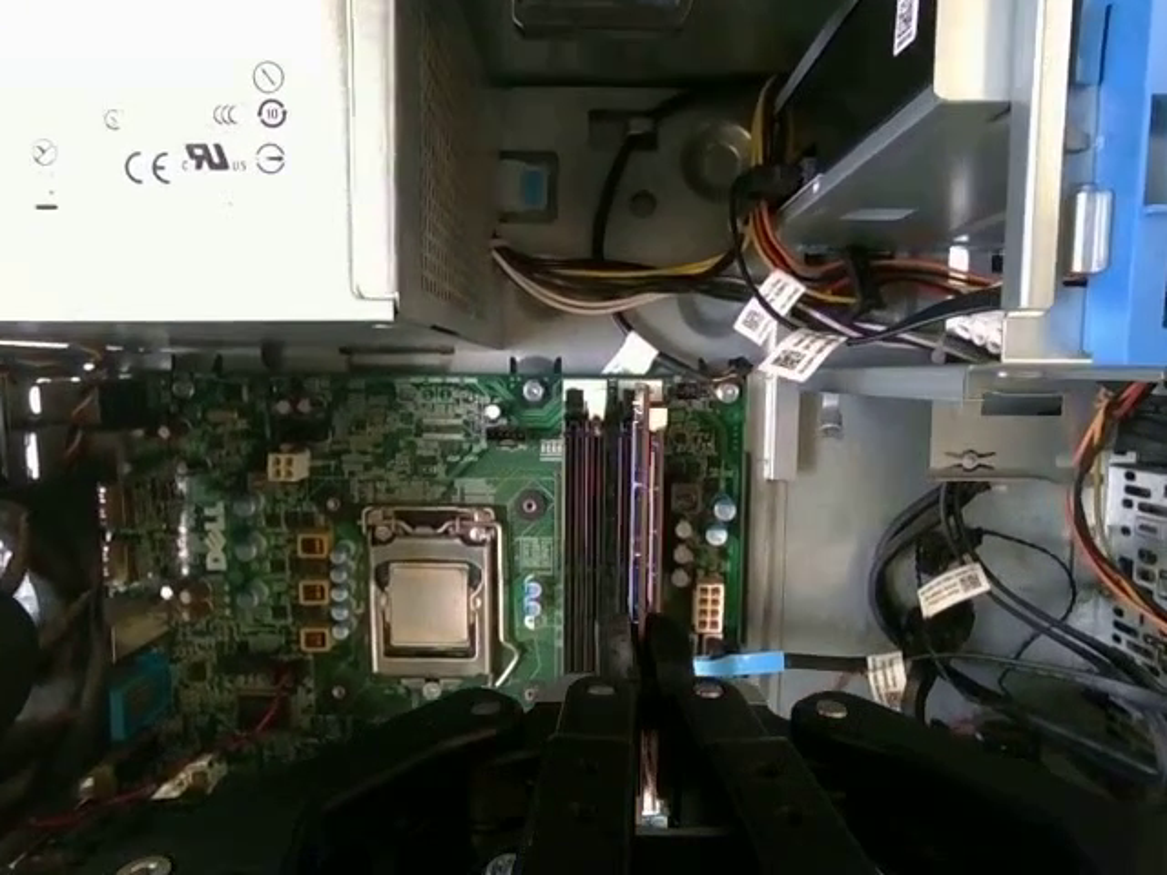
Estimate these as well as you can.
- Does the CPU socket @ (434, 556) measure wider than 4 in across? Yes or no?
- no
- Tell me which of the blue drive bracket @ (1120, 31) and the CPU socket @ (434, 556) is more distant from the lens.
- the CPU socket
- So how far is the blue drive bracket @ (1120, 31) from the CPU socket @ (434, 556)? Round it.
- 24 cm
